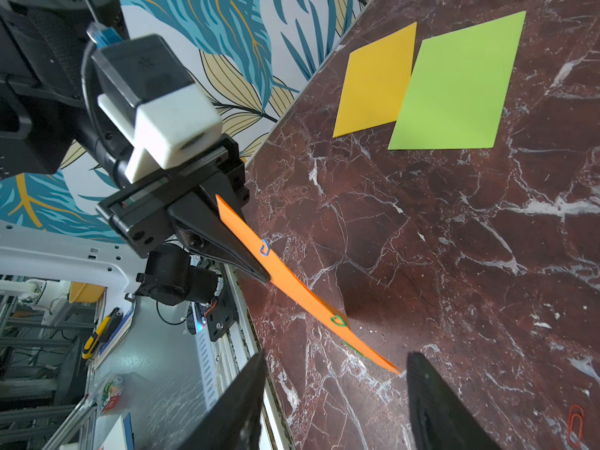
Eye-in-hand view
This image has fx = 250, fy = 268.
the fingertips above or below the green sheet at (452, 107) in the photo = below
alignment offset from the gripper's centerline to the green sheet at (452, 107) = right 6.7 in; up 2.5 in
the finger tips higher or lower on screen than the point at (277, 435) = higher
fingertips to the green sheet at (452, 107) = 15.3 in
